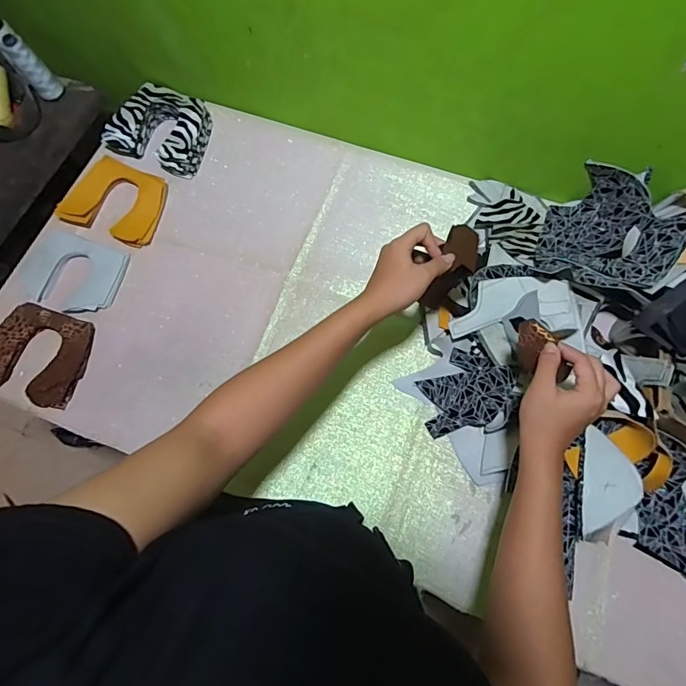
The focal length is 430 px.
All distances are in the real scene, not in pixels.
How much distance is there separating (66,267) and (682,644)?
0.985 metres

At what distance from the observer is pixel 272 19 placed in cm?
56.7

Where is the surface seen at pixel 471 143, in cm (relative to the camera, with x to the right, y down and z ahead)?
(20.6, -32.0, 65.6)

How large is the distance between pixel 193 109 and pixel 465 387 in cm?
64.6

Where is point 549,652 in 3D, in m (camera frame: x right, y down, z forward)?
(0.166, 0.246, 0.359)

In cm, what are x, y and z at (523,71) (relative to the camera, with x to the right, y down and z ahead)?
(22.8, -34.2, 51.1)

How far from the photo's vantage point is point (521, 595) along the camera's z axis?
15.07 inches

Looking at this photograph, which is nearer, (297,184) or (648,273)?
(648,273)

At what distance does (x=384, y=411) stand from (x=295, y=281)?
24.3 cm

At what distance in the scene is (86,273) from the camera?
2.224ft

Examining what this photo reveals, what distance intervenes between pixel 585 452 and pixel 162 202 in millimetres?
742

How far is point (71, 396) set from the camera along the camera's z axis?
2.082 feet

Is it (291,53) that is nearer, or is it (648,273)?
(648,273)

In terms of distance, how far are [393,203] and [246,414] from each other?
18.53 inches

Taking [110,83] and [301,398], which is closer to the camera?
[301,398]

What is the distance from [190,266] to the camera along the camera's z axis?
2.245ft

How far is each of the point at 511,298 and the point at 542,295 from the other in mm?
43

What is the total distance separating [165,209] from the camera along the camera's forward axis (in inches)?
28.14

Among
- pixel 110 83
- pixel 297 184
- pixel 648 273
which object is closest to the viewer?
pixel 648 273

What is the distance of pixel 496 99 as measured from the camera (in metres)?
0.568

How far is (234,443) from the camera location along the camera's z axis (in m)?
0.376

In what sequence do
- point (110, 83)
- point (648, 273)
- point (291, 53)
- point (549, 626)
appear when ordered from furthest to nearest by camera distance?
1. point (110, 83)
2. point (291, 53)
3. point (648, 273)
4. point (549, 626)

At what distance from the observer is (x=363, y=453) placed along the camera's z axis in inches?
23.43
